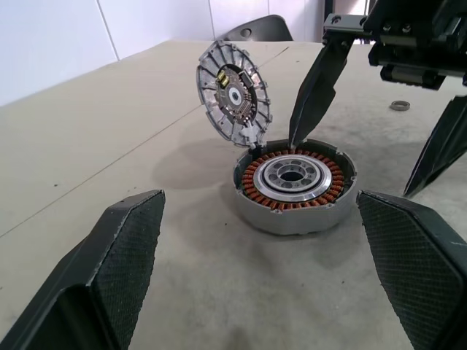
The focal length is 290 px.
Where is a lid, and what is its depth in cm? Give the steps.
Pixel: (230, 84)
Endpoints: (209, 47), (259, 142)
Size in pixels = sqrt((259 - 209)^2 + (142 - 47)^2) = 107 px
Actual size: about 8.4 cm
Depth = focal length * actual size / size in pixels = 290 * 8.4 / 107 = 22.8 cm
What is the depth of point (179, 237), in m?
0.203
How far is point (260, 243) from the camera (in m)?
0.190
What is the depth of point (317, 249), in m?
0.179
